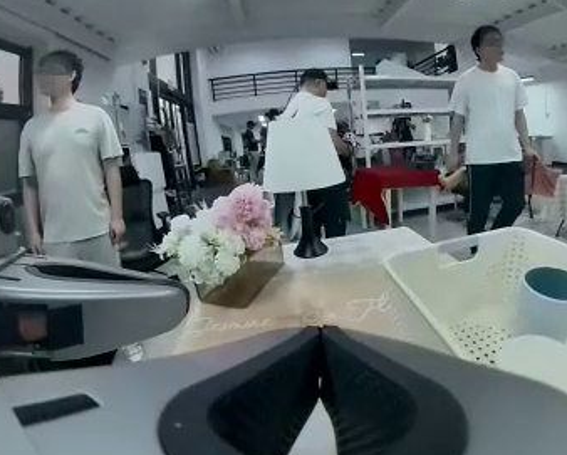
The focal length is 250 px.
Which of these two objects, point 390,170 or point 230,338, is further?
point 390,170

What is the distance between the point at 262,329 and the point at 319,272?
0.21 m

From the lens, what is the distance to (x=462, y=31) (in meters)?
2.60

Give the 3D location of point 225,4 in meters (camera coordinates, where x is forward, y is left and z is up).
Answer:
(2.359, 0.787, 2.578)

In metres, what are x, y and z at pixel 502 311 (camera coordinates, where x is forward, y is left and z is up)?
(0.306, -0.340, -0.144)

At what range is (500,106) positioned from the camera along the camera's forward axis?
101.5 centimetres

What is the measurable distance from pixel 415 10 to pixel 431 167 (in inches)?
87.83

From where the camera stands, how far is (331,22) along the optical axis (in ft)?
9.06

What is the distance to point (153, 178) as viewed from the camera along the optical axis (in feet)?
10.57

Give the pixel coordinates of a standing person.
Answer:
(490, 133)

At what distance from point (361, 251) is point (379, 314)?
27.3 cm

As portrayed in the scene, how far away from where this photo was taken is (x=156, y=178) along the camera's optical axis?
3.30 metres

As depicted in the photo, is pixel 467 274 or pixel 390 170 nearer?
pixel 467 274

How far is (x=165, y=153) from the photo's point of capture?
148.11 inches

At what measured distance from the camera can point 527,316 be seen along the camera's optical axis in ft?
0.64

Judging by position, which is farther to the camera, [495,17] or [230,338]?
[495,17]

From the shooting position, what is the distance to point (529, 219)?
2248mm

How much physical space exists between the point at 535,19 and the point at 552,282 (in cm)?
416.4
